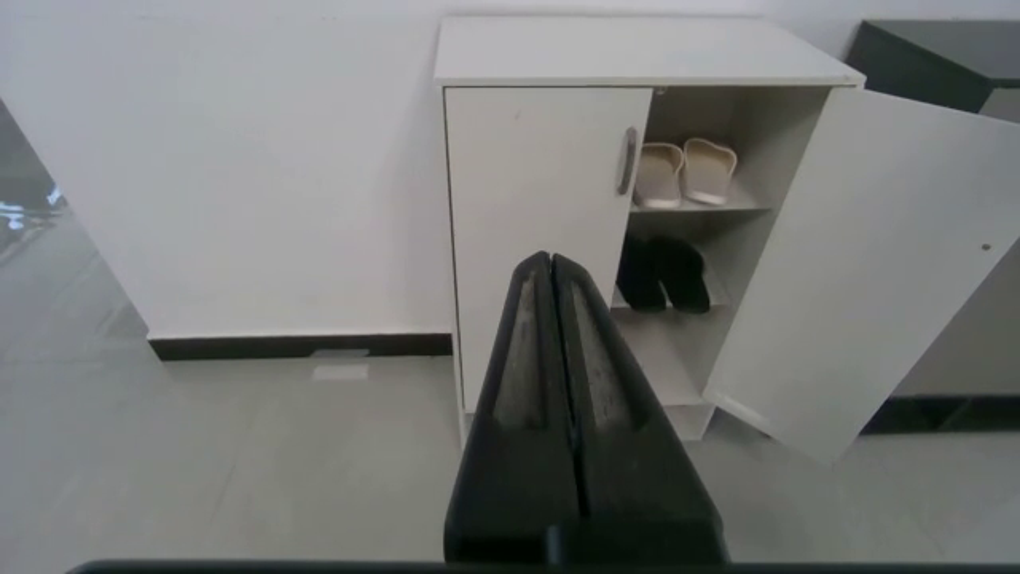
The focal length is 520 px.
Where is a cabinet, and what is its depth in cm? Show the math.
Location: (639, 47)
Opposite edges: (451, 197), (993, 266)
Size in pixels = sqrt((993 - 451)**2 + (266 - 197)**2) = 546 px
Actual size ~ 61.7 cm
Distance from the camera = focal length * actual size / size in pixels = 520 * 61.7 / 546 = 58.8 cm
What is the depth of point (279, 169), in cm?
86.0
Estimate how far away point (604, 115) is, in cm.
58.1
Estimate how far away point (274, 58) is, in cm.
74.5
